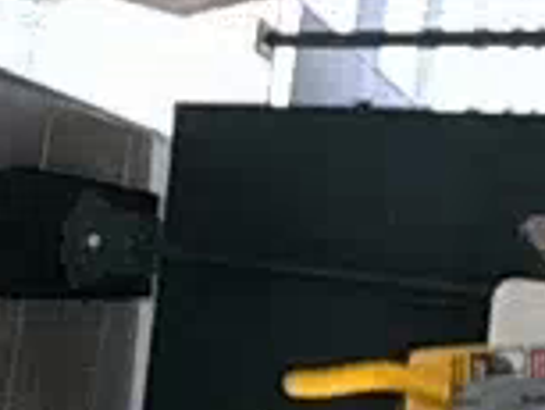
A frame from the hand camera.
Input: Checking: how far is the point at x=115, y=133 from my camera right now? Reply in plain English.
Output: Measured from the camera, the point at x=115, y=133 is 55.2 centimetres away.
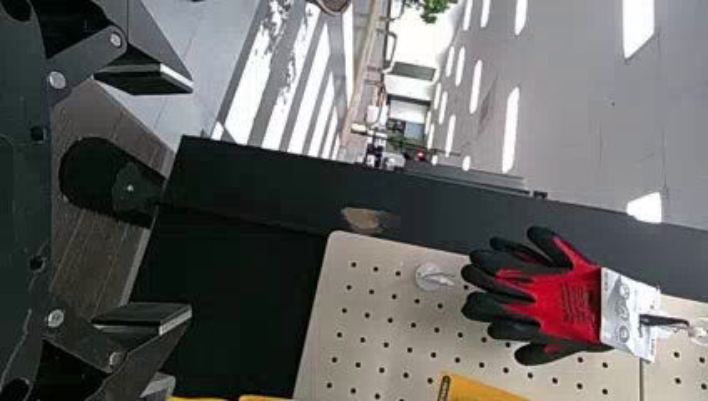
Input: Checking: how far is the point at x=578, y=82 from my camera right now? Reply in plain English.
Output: Measured from the camera, the point at x=578, y=82 is 277.3 centimetres away.
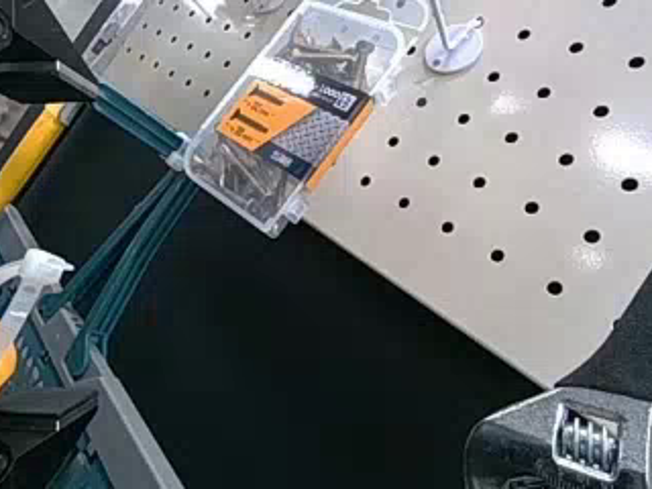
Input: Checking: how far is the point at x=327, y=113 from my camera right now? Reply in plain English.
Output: Measured from the camera, the point at x=327, y=113 is 17.5 centimetres away.
